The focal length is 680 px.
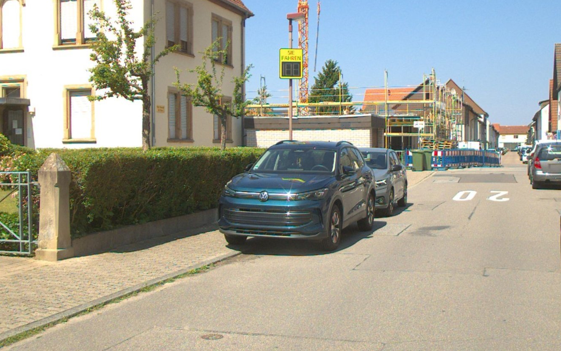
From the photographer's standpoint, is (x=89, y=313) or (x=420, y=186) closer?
(x=89, y=313)

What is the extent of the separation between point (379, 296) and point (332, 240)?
3.06 meters

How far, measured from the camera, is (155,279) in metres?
8.39

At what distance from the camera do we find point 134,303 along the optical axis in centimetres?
735

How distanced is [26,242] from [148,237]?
2380 millimetres

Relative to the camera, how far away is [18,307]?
6797 mm

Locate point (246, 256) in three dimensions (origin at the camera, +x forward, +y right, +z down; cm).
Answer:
(1030, -51, 115)

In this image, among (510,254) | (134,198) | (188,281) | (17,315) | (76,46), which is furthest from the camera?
(76,46)

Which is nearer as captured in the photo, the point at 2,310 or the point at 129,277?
the point at 2,310

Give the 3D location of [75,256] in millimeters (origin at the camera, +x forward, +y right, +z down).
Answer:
(9447, -2800, 1046)

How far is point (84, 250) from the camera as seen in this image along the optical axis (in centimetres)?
962

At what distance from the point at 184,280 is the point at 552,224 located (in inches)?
350

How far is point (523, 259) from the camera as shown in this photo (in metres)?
9.58

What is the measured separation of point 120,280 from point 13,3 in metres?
21.9

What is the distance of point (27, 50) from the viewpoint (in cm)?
2658

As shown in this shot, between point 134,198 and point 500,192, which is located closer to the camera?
point 134,198

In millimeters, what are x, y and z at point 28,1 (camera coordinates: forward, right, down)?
(26490, -9753, -6384)

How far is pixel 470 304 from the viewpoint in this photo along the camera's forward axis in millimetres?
6913

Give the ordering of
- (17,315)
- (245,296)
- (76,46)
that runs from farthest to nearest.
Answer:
(76,46) > (245,296) > (17,315)

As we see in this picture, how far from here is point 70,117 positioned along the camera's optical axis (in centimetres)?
2618

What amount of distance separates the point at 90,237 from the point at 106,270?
1123mm

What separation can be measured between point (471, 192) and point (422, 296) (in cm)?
1629

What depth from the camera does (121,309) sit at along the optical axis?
694cm
